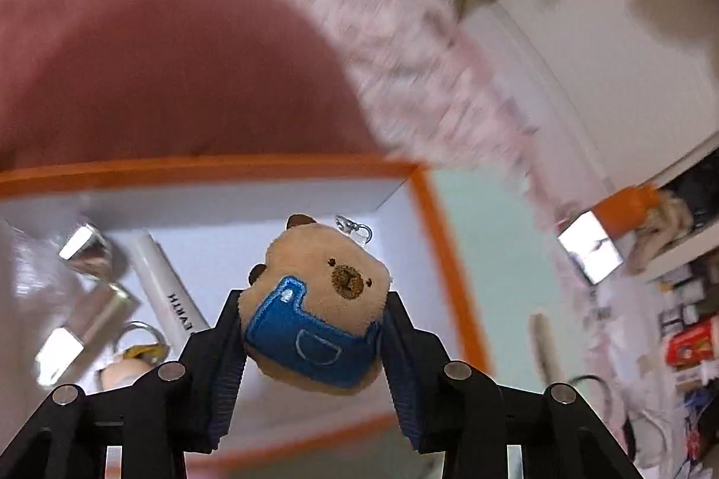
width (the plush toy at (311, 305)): 42 millimetres
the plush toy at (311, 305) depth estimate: 100 millimetres
